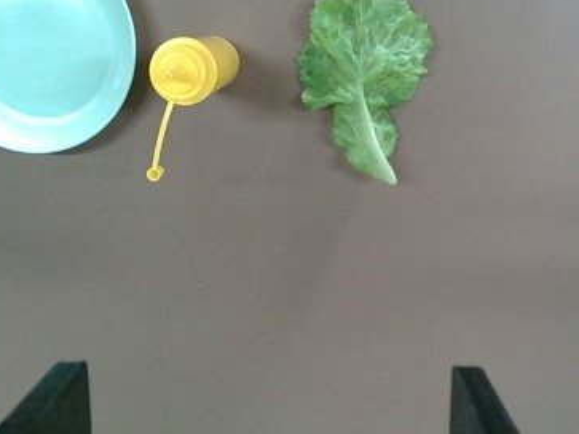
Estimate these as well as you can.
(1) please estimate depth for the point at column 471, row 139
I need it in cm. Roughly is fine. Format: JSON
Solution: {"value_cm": 57}
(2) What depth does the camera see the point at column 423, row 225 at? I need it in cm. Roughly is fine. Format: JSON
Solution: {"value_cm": 60}
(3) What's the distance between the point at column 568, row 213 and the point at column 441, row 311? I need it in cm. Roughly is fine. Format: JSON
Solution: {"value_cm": 16}
